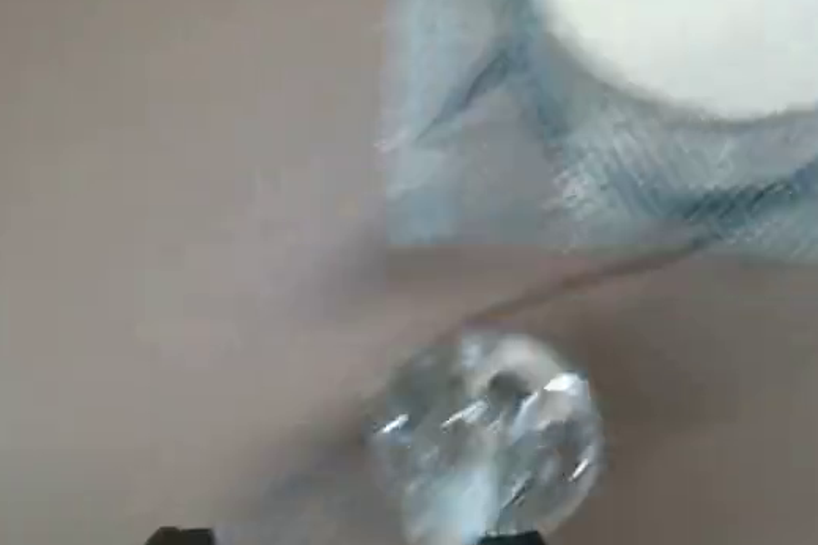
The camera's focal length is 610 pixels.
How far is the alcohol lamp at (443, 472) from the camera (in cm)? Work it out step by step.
Physical size: about 9.1 cm
Endpoints: (368, 430), (549, 531)
Size in pixels = sqrt((549 - 368)^2 + (531 - 430)^2) = 207 px
Distance = focal length * physical size / size in pixels = 610 * 9.1 / 207 = 26.8 cm
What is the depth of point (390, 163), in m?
0.24
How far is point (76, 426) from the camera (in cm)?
28.2
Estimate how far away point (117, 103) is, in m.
0.25
